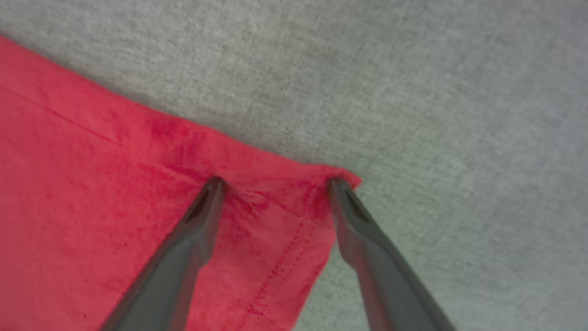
point (159, 269) or point (34, 200) farther away:
Point (34, 200).
Euclidean distance point (159, 269) to point (529, 179):
129 millimeters.
camera range to point (274, 83):
84 millimeters.
depth to point (307, 23):
80 millimeters.
camera-to-point (529, 179) distance:
102 millimeters.
point (58, 179) range from camera:
89 millimeters.
estimated depth of point (531, 139):
97 millimeters.
